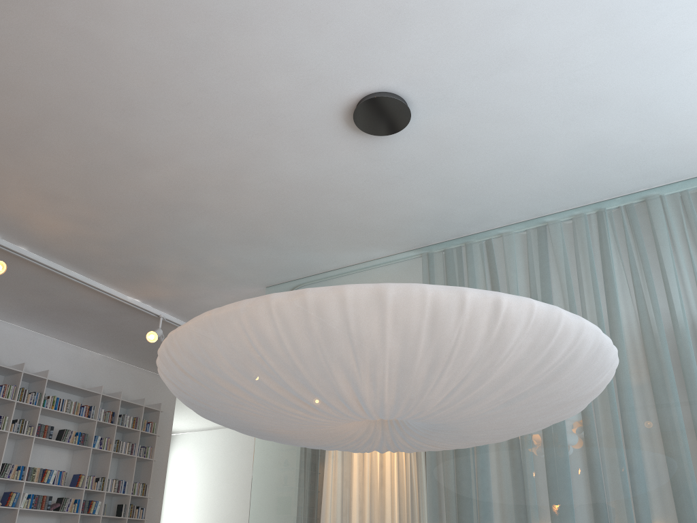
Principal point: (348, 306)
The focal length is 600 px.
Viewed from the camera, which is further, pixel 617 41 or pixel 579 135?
pixel 579 135

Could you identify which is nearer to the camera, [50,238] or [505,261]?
[505,261]

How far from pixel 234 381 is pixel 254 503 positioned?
2.15 metres

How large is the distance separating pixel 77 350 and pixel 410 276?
10.8ft

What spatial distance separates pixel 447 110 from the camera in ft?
8.19

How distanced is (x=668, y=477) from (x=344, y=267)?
211 cm

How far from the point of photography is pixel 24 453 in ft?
14.9

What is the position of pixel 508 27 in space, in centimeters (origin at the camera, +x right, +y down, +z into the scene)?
(56, -98, 211)

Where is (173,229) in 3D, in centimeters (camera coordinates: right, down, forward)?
(-99, -44, 341)

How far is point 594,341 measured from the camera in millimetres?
1562

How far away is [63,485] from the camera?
471cm

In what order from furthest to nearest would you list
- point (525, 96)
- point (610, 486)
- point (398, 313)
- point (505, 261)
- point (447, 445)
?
1. point (505, 261)
2. point (610, 486)
3. point (525, 96)
4. point (447, 445)
5. point (398, 313)

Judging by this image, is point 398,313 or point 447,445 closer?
point 398,313

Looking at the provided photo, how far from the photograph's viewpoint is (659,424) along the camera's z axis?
8.54 ft

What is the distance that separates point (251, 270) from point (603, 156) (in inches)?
85.1

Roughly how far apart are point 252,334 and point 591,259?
2144mm

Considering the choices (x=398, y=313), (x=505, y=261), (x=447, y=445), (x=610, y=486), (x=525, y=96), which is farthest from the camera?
(x=505, y=261)

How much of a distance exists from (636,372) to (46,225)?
3165mm

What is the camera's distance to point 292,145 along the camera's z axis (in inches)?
107

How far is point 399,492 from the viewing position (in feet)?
10.2

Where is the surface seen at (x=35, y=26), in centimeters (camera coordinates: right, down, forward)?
(-111, -99, 213)

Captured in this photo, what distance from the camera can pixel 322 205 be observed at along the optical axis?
3163 mm

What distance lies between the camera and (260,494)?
3530mm
